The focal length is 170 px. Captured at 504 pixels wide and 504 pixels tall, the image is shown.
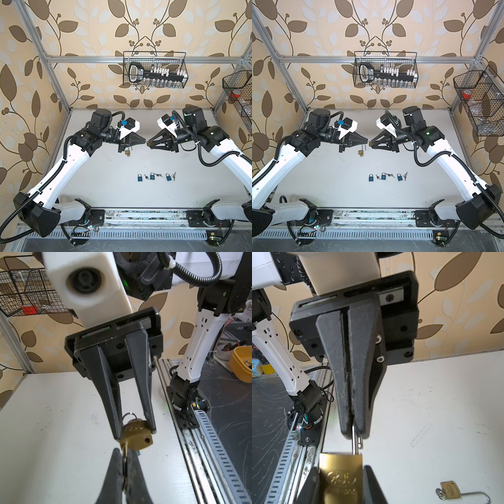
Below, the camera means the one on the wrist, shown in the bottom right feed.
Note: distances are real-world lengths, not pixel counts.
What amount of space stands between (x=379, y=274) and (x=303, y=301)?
0.212 feet

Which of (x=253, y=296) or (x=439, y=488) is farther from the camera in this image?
(x=439, y=488)

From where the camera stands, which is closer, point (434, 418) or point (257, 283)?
point (257, 283)

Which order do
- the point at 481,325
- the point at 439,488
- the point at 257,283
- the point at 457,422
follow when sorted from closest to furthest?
the point at 257,283
the point at 439,488
the point at 457,422
the point at 481,325

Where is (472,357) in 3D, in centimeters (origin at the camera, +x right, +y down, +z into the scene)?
(35.0, -7.3, 73.8)

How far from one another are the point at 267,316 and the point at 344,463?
1.324ft

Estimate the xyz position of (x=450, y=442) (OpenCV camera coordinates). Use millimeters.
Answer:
(180, 160, 484)

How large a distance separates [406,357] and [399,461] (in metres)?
0.361

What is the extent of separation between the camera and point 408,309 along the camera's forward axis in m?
0.141

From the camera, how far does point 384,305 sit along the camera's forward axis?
13.9cm

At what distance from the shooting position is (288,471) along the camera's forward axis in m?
0.419

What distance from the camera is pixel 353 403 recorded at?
0.101 metres

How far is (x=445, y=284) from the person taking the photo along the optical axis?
64.4cm

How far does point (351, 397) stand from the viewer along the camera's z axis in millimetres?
103

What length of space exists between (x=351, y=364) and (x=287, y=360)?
0.368m

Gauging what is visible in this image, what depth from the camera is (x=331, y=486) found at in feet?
0.271

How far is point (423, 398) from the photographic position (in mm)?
599

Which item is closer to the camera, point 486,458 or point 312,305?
point 312,305

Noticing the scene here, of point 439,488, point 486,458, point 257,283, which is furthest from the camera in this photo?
point 486,458

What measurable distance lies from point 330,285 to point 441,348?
2.448ft

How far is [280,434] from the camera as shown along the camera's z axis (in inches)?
19.89

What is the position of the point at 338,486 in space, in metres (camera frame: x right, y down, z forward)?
(-0.021, 0.053, 0.083)

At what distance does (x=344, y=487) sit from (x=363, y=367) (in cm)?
6.4
